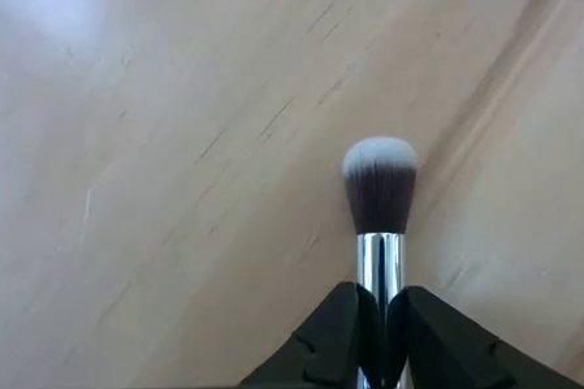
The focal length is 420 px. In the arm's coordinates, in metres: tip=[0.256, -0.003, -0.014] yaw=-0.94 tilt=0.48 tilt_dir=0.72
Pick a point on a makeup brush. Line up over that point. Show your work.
Makeup brush: pixel (381, 199)
Where the gripper would land: (387, 303)
Error right in the image ≈ -0.001 m
Error up in the image ≈ 0.023 m
Image right, in the arm's axes = (cos(yaw), sin(yaw)) = (cos(-0.94), sin(-0.94)) = (0.590, -0.808)
Image up, in the arm's axes = (-sin(yaw), cos(yaw)) = (0.808, 0.590)
Move = error right × image right + error up × image up = -0.001 × (0.590, -0.808) + 0.023 × (0.808, 0.590) = (0.018, 0.014) m
Goal = tip + move = (0.256, -0.003) + (0.018, 0.014) = (0.274, 0.011) m
Length of the move = √(0.018² + 0.014²) = 0.023 m
Lined up before the move (within 0.02 m)? 0.023 ≥ 0.02, so no
